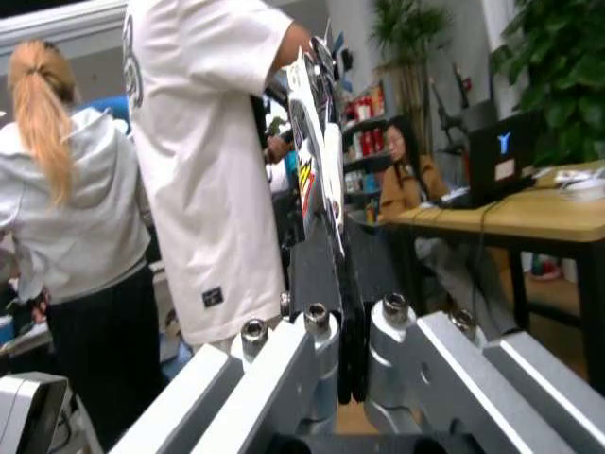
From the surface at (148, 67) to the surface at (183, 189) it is 21.5 centimeters.
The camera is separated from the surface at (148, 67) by 67.6 centimeters.
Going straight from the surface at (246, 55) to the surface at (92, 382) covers 106.5 centimeters.
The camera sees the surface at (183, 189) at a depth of 70.7 centimeters.
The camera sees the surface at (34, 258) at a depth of 100.6 centimeters.
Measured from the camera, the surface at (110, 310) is 111.6 centimeters away.
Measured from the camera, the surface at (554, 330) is 176.5 centimeters away.
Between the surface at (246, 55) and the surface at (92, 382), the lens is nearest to the surface at (246, 55).
